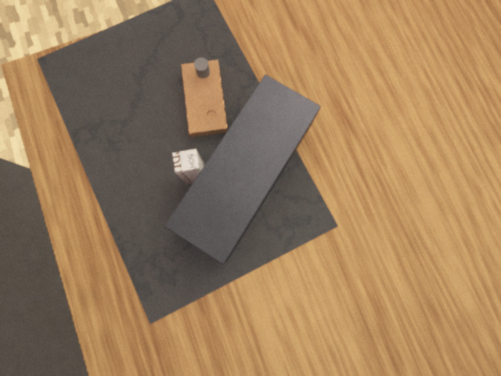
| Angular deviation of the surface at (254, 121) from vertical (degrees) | 90 degrees |
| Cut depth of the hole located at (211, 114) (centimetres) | 0.3 centimeters |
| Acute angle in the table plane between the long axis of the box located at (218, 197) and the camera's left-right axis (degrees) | 58 degrees |
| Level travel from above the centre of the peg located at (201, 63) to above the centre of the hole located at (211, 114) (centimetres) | 7.0 centimeters |
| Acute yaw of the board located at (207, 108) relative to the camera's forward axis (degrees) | 9 degrees |
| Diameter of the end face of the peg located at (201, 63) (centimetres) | 2.1 centimeters |
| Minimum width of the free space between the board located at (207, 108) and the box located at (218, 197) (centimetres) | 1.6 centimeters |
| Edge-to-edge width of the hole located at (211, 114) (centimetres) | 1.4 centimeters |
